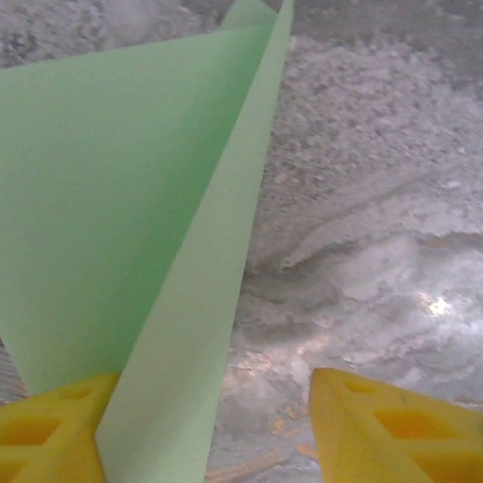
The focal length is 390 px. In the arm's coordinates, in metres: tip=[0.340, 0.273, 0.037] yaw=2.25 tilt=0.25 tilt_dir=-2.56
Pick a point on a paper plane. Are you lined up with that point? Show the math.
Paper plane: pixel (94, 201)
Going straight down, the gripper lands at: (217, 352)
Gap right in the picture ≈ -0.030 m
Gap up in the picture ≈ 0.044 m
Picture right, in the arm's axes = (cos(yaw), sin(yaw)) = (cos(2.25), sin(2.25)) = (-0.628, 0.778)
Picture up, in the arm's axes = (-sin(yaw), cos(yaw)) = (-0.778, -0.628)
Move = gap right · picture right + gap up · picture up = -0.030 · (-0.628, 0.778) + 0.044 · (-0.778, -0.628) = (-0.015, -0.051) m
New position = tip + move = (0.340, 0.273) + (-0.015, -0.051) = (0.325, 0.222) m
Distance to move = √((-0.015)² + (-0.051)²) = 0.053 m
Lined up (within 0.02 m)? 0.053 ≥ 0.02, so no
